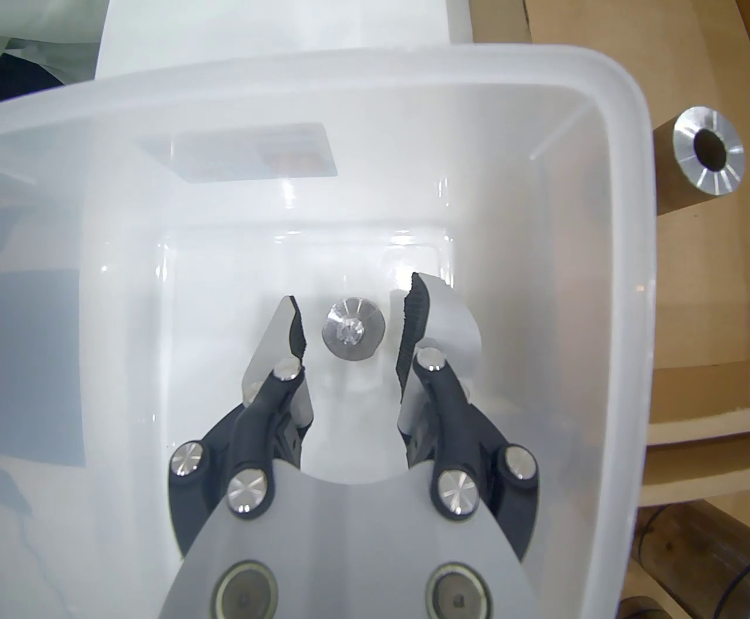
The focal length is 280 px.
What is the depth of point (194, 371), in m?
0.16
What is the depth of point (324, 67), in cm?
6.2
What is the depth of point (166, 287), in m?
0.16
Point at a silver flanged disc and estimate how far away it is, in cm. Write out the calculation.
Position in the image: (355, 323)
Edges: (342, 359), (366, 298)
Apparent size = sqrt((366 - 342)^2 + (359 - 298)^2) = 66 px
Real size ≈ 2.5 cm
Depth = focal length * real size / apparent size = 280 * 2.5 / 66 = 10.6 cm
